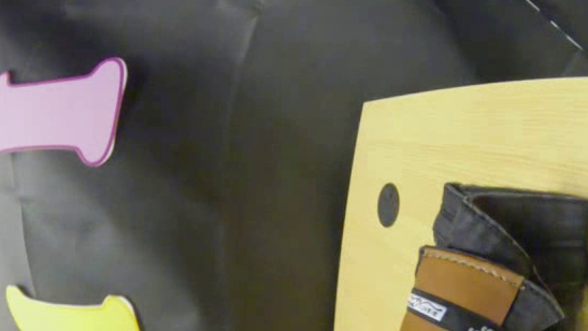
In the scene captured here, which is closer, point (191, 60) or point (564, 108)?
point (564, 108)

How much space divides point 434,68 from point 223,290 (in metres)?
0.537

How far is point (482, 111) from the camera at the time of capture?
0.263 meters

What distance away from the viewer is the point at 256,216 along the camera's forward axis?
0.522 m

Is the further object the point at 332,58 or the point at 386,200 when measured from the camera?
the point at 332,58

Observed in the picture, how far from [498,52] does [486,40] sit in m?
0.040

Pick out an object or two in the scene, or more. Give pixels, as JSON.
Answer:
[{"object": "waist", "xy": [453, 327]}]

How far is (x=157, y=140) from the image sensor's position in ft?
1.573

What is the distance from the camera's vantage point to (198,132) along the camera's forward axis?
49.6cm

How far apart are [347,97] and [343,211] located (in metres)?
0.211

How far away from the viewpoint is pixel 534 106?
0.661 ft

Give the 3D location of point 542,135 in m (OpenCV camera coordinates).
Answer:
(0.165, -0.031, 0.192)

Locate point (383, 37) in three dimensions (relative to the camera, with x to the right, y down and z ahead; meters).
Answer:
(0.125, -0.243, 0.522)

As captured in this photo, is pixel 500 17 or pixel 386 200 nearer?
pixel 386 200

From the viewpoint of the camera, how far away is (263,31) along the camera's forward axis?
0.507 m

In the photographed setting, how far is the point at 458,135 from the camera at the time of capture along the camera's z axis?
293mm

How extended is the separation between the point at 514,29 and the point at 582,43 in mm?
221

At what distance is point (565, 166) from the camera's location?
168 mm
